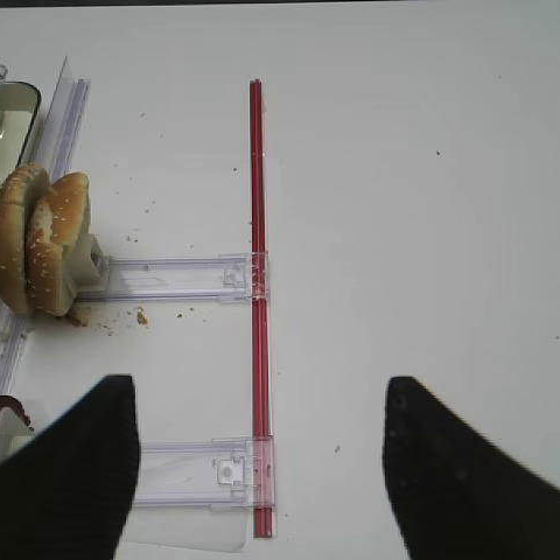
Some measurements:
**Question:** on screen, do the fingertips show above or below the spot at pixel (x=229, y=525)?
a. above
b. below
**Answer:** a.

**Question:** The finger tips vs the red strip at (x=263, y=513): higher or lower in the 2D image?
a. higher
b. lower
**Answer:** a.

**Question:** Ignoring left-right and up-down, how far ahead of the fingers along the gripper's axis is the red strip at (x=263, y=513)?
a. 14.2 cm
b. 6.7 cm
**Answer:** a.

